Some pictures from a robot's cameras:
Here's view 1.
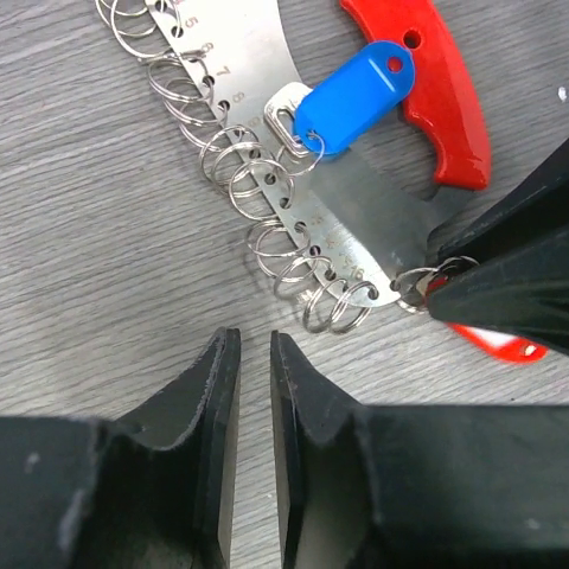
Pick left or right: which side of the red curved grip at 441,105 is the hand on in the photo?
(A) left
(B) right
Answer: A
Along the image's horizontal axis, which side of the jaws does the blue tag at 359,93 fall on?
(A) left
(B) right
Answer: B
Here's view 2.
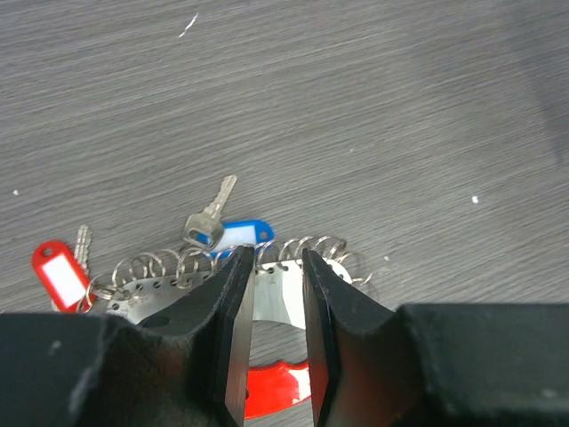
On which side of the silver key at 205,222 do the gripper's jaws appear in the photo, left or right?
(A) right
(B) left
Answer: A
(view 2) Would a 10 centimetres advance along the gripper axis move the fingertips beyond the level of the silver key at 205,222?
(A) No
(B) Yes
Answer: B
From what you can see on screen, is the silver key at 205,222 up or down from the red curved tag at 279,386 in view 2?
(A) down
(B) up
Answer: B
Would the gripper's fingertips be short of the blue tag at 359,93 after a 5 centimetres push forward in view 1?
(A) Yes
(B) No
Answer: A
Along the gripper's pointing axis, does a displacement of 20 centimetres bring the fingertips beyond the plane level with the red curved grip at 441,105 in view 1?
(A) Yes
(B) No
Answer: A
